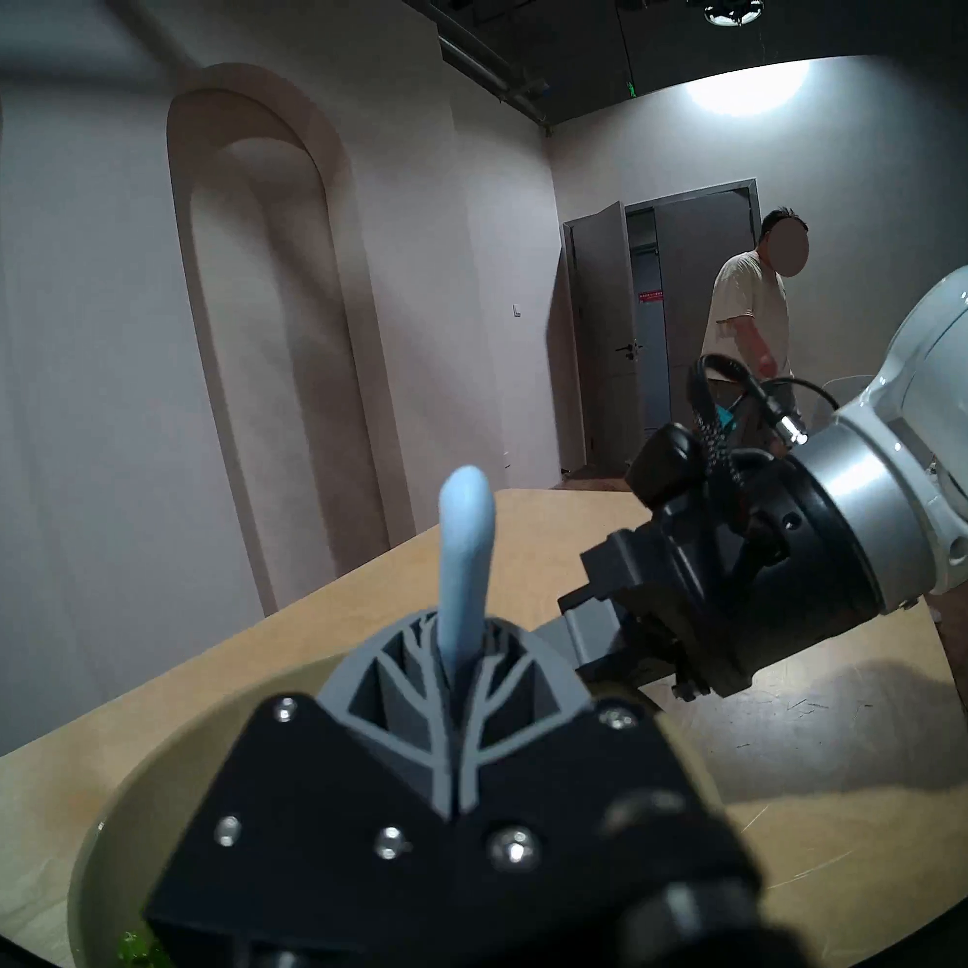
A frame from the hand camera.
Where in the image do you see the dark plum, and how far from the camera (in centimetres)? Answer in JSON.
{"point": null, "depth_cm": null}
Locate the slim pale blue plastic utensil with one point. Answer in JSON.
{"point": [462, 539]}
